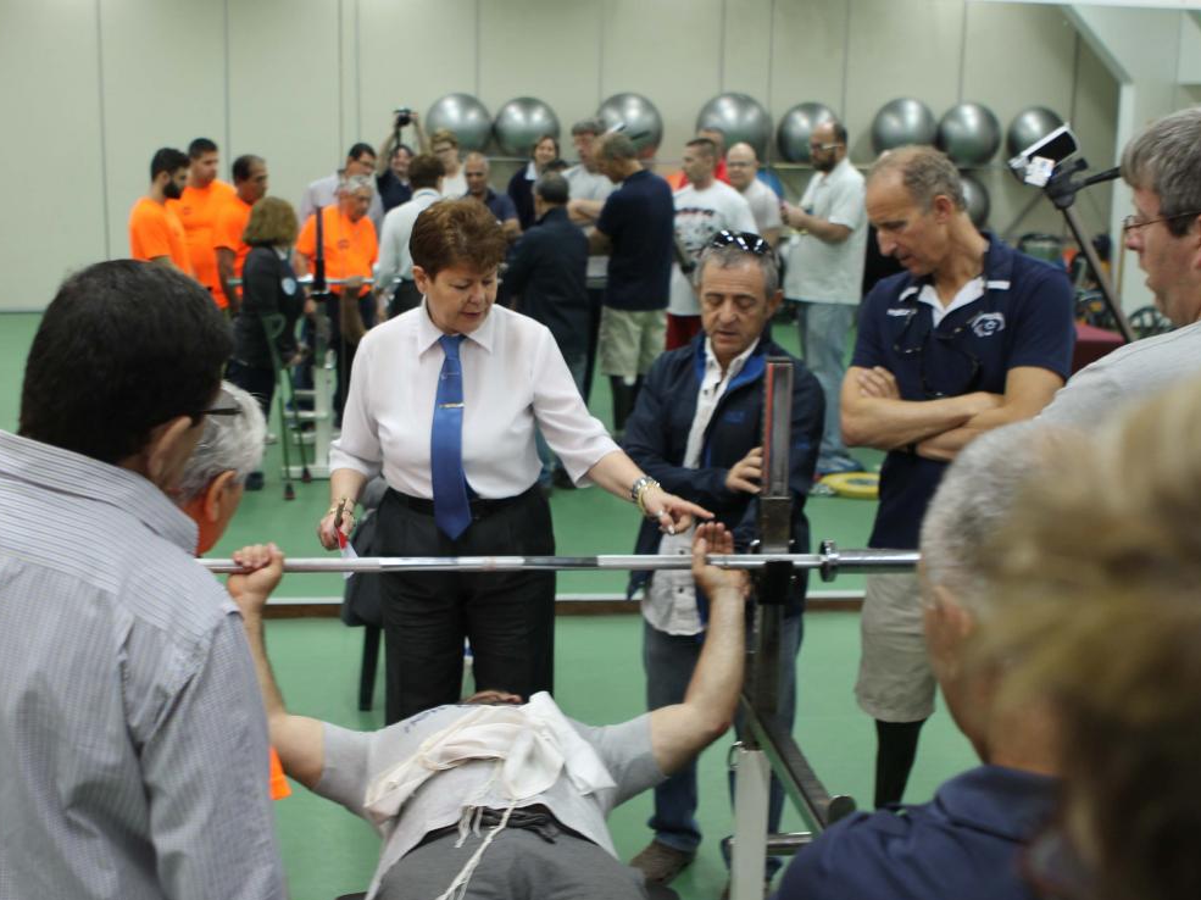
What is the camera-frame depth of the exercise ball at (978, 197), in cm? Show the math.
Opposite edges: (968, 173), (980, 229)
Real size across the line of sight ≈ 40.7 cm
Size in pixels = √((980 − 968)² + (229 − 173)²) = 57 px
Focal length ≈ 1450 px
Depth = focal length × real size ÷ size in pixels = 1450 × 40.7 ÷ 57 = 1035.4 cm
